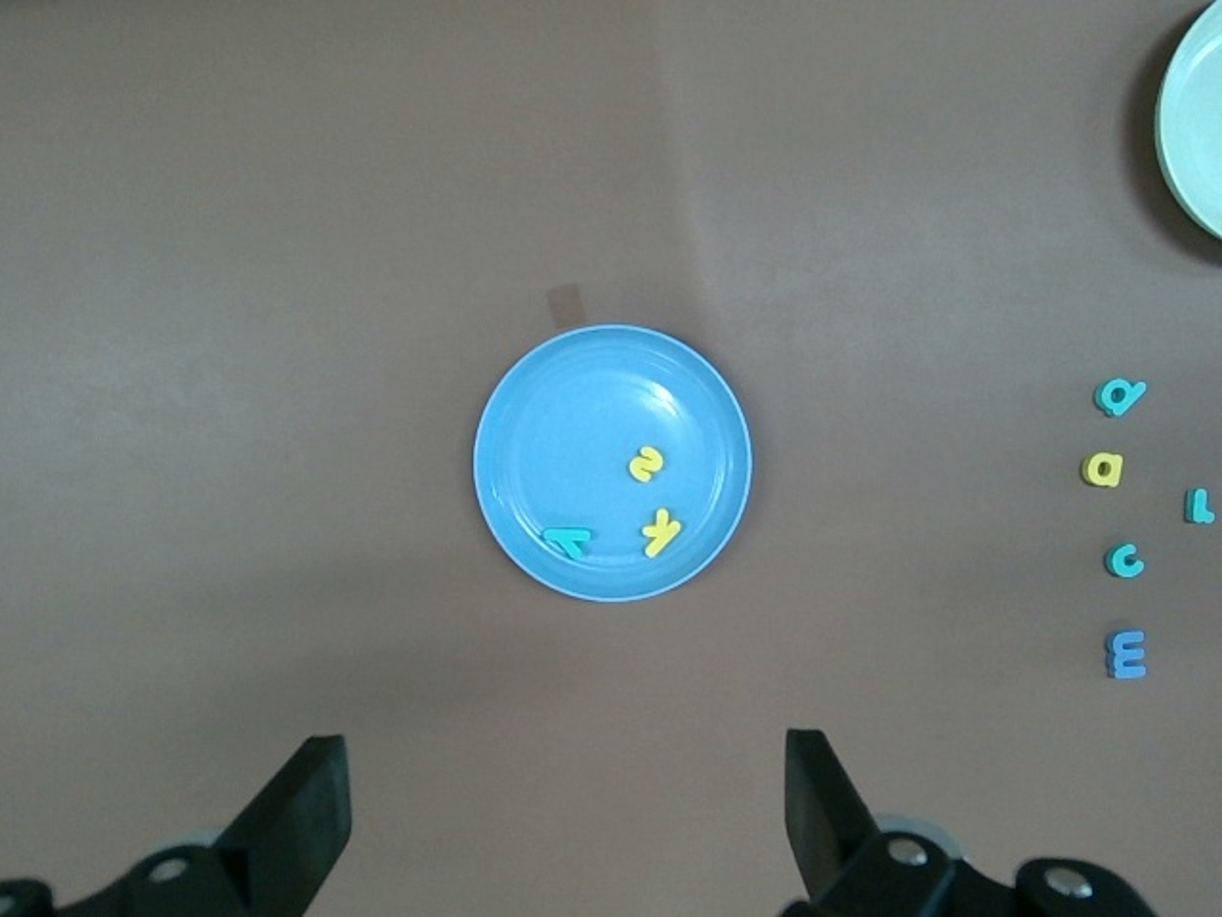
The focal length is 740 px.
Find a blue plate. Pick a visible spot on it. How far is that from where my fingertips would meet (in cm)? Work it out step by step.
Where the fingertips would meet: pixel (570, 746), depth ≈ 16.4 cm
Blue plate: pixel (611, 463), depth ≈ 54.4 cm
Ahead = object depth − fingertip depth = 54.4 − 16.4 = 38.0 cm
Right of the fingertips ≈ 0.7 cm
Down from the fingertips ≈ -6.5 cm
Distance = √(ahead² + right² + down²) = √(38.0² + 0.7² + (-6.5)²) = 38.6 cm
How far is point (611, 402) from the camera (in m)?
0.540
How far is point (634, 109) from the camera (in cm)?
52.9
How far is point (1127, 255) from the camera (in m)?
0.541
